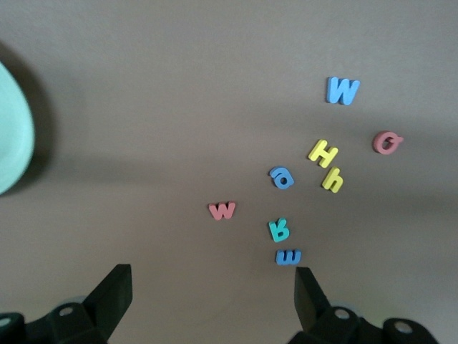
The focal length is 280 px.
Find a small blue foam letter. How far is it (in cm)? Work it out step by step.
Pixel: (342, 89)
Endpoints: (340, 102), (344, 79)
Span in pixels = sqrt((344 - 340)**2 + (102 - 79)**2) = 23 px
Actual span ~ 2.9 cm
Depth = focal length * actual span / span in pixels = 280 * 2.9 / 23 = 35.3 cm
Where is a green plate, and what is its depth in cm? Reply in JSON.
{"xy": [16, 122], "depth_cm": 30.5}
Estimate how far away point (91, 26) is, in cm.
29.3
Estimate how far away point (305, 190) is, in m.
0.402
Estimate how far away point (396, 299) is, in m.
0.513
